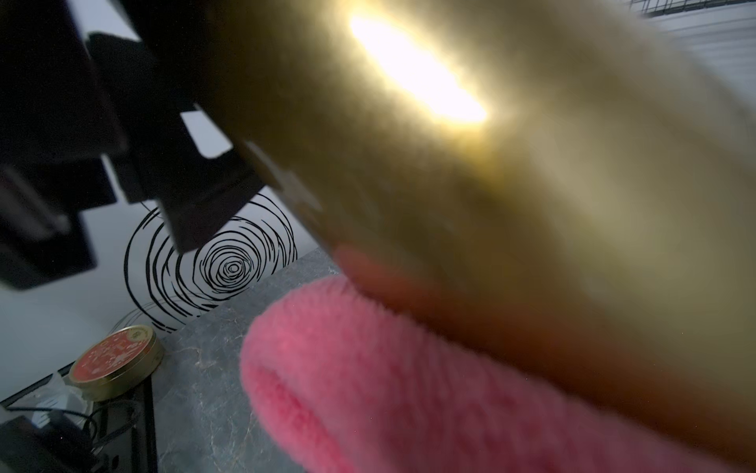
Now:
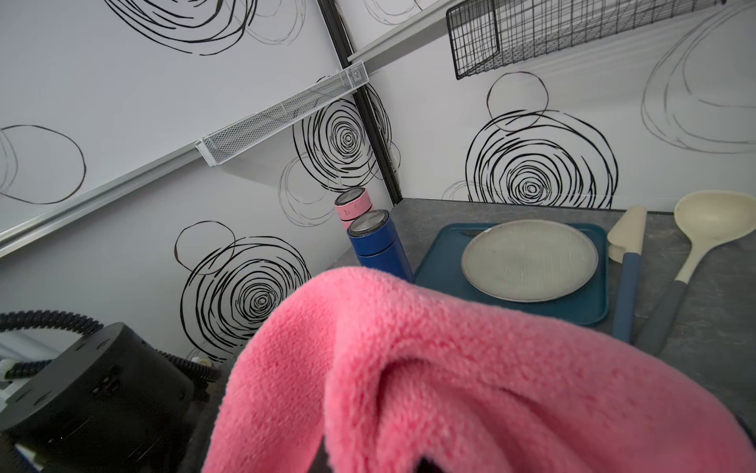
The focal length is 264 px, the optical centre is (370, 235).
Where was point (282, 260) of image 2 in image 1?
[266, 225]
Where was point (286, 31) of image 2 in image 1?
out of view
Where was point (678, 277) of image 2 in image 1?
out of view
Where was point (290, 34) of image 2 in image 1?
out of view
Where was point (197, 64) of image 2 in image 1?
out of view
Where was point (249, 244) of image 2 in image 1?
hidden
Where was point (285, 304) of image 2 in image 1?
moved
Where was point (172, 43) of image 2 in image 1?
out of view
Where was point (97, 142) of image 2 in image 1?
out of view
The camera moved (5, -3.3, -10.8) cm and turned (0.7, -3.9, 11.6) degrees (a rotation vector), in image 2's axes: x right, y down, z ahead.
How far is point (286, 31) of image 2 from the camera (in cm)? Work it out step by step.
Match in image 1: out of view, so can't triangulate
Depth ~ 66.4 cm
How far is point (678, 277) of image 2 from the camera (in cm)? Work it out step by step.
Match in image 1: out of view, so can't triangulate
Depth ~ 34.7 cm
